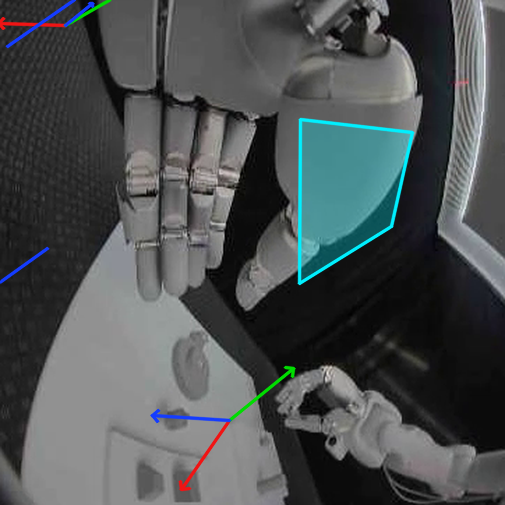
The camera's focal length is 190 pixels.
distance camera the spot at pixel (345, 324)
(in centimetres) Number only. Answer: 139.9
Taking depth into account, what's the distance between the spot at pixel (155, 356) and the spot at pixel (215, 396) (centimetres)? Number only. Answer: 11.8
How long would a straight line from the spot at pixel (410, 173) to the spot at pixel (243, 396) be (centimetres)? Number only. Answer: 136.9
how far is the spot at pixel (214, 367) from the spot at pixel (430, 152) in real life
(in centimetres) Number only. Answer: 158.6
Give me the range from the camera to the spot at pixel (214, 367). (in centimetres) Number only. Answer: 28.6
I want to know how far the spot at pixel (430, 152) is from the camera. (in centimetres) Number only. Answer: 86.8
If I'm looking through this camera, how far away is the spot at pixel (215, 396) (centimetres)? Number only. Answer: 24.5
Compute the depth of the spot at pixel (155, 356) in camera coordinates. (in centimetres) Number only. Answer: 17.2
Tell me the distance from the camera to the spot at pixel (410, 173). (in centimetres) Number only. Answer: 92.4
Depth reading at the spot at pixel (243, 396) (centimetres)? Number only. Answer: 33.3
